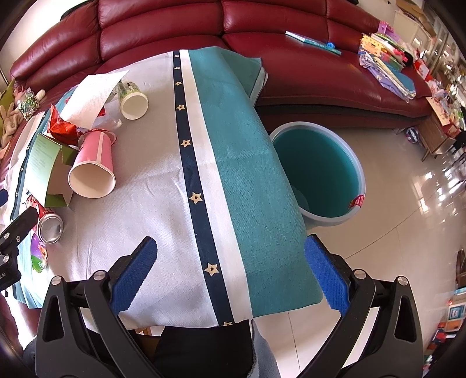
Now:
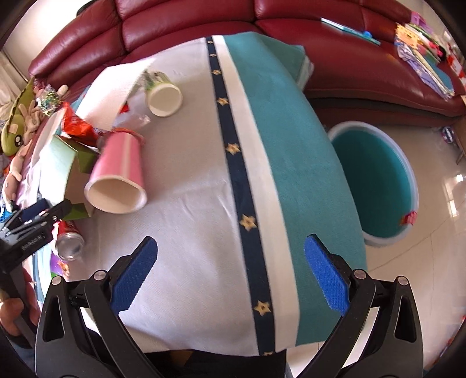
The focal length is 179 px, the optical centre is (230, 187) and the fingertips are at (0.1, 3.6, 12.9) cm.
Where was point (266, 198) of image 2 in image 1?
[211, 179]
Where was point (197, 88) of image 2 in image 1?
[162, 97]
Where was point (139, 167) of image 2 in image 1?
[111, 159]
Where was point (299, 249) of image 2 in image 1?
[240, 221]
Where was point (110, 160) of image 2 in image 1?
[88, 151]
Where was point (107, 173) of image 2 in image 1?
[86, 160]
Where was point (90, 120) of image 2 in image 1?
[73, 121]
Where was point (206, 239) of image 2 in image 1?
[164, 212]
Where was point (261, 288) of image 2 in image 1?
[210, 253]
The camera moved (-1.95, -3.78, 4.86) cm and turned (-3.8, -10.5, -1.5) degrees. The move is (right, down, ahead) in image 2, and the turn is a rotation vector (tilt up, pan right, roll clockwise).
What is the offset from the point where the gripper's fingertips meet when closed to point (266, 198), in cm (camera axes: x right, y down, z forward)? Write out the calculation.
Match in image 1: (211, 179)
Lens distortion: small
With the camera's turn undone = (211, 179) rotated by (3.8, 10.5, 1.5) degrees = (244, 167)
Shift in y = 167 - 198 = -31 px
Pixels from centre = 167 - 187 = -20 px
Depth = (focal length * move down - pixels from centre * move ahead) / shift = (179 * (-3.78) - (-20) * 4.86) / (-31) = (-676.62 - (-97.2)) / (-31) = -579.42 / (-31) = 18.7 cm
Right of the camera = (x - centre x) * depth / focal length = (266 - 230) * 18.7 / 179 = 3.8 cm
Down from the camera = (y - centre y) * depth / focal length = (198 - 187) * 18.7 / 179 = 1.1 cm
From the fingertips = (right, down, depth) - fingertips = (3.8, 1.1, 18.7) - (0.1, 3.6, 12.9) = (3.7, -2.5, 5.8) cm
If I closed now, would that point be between the fingertips? no
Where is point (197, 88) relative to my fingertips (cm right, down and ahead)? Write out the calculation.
Match in image 1: (162, 97)
Lens distortion: too large to triangulate
Depth ≈ 26.9 cm
Right of the camera ≈ -5.5 cm
Down from the camera ≈ -17.0 cm
From the fingertips = (right, down, depth) - fingertips = (-5.5, -17.0, 26.9) - (0.1, 3.6, 12.9) = (-5.6, -20.6, 14.0) cm
If I closed now, would that point be between the fingertips? no
